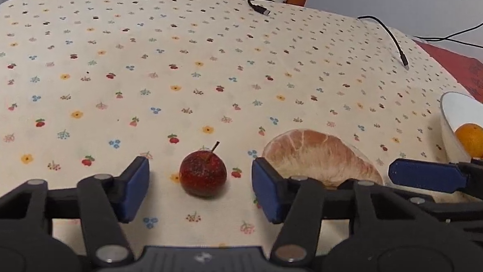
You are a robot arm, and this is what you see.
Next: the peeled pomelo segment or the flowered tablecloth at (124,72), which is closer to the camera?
peeled pomelo segment
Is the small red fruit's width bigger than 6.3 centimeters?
Nope.
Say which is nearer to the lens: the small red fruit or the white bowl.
small red fruit
